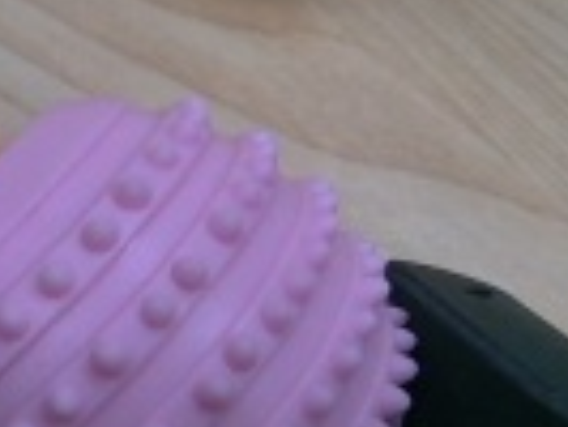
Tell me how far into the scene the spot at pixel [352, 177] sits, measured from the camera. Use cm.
16.3

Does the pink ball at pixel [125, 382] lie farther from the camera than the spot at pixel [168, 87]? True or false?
false

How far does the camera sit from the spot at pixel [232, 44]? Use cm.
16.8

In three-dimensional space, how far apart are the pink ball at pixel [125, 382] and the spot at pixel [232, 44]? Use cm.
10.8

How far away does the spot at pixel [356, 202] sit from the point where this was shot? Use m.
0.162

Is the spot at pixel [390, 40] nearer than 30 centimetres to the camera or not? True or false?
true

